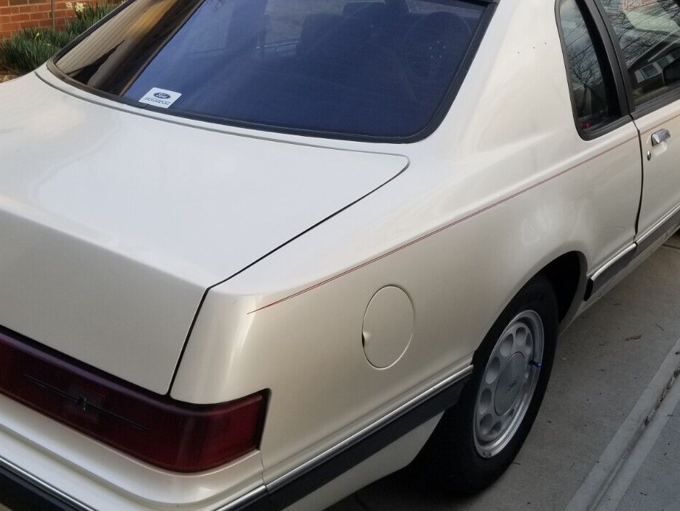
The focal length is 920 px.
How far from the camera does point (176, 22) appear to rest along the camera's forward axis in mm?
3134

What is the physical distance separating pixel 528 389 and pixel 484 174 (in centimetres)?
93

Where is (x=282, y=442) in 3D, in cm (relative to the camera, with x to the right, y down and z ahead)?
(-13, 41, 202)

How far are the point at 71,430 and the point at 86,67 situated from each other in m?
1.60

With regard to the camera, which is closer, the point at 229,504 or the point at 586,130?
the point at 229,504

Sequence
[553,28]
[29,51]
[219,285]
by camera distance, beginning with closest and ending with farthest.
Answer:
[219,285] < [553,28] < [29,51]

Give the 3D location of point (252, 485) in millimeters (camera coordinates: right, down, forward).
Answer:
(-188, 492, 1976)

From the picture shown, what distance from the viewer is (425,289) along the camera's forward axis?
7.61 ft

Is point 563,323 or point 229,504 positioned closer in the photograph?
point 229,504

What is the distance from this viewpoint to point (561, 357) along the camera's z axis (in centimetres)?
401

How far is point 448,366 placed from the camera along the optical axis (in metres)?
2.50

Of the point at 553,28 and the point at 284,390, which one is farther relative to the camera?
the point at 553,28

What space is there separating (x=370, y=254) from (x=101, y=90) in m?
1.31

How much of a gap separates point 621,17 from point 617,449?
64.3 inches

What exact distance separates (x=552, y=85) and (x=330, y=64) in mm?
722

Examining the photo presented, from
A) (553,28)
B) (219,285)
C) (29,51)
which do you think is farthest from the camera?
(29,51)

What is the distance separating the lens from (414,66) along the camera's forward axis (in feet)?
9.12

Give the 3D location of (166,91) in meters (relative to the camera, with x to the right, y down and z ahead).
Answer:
(-0.54, -0.51, 2.86)

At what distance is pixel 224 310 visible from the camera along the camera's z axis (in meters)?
1.86

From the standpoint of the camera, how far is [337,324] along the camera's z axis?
2.07 meters

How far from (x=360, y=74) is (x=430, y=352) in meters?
0.90

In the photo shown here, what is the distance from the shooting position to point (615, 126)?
10.9 ft

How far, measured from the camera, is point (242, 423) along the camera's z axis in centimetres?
192
